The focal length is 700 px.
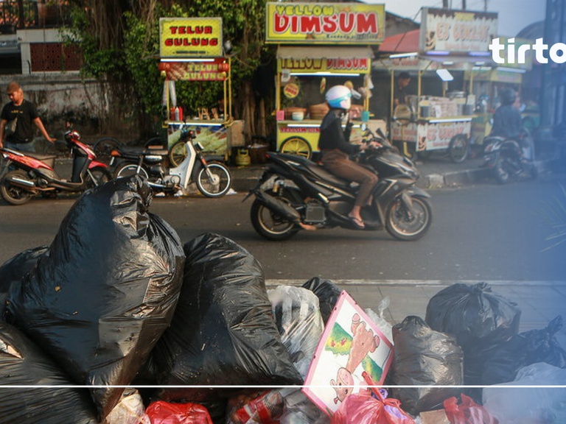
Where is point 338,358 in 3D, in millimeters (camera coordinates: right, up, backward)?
(191, -507, -2427)

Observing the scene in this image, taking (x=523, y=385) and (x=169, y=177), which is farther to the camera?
(x=169, y=177)

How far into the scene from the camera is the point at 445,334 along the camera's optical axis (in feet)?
9.26

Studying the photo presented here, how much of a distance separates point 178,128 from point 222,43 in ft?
5.20

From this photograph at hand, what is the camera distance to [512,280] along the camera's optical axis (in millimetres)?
3918

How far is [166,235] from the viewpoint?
263 cm

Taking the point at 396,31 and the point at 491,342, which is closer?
the point at 491,342

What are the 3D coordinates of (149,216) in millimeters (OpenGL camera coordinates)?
(-506, -15, -2646)

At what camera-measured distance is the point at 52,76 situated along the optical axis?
48.5 ft

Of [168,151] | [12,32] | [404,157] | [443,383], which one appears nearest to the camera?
[443,383]

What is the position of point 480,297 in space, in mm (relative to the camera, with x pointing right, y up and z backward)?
(806, -348, -2912)

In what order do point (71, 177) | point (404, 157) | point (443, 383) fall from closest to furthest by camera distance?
point (443, 383)
point (404, 157)
point (71, 177)

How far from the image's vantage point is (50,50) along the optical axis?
16.5 meters

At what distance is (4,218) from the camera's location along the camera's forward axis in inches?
302

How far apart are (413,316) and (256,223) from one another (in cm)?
383

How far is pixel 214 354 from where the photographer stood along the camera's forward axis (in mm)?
2514

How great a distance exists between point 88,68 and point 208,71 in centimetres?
301

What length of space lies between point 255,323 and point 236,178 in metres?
7.88

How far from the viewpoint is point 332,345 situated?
2.41 metres

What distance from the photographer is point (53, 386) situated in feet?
7.41

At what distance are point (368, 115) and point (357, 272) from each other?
19.8ft

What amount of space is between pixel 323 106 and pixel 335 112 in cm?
512
